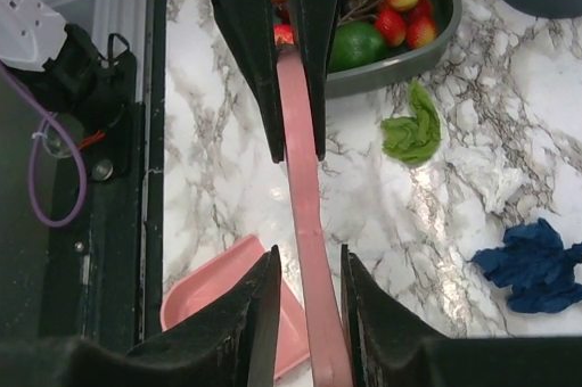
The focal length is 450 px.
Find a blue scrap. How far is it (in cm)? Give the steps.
Position in the image: (542, 268)
Edge pixels: (542, 312), (546, 219)
Apparent span = √((546 - 542)² + (312 - 219)²) = 93 px
Actual span ≈ 8.5 cm
Distance = focal length × actual span / apparent span = 450 × 8.5 / 93 = 41.1 cm
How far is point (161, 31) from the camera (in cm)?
65.1
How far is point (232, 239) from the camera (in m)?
0.50
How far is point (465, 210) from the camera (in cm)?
44.7
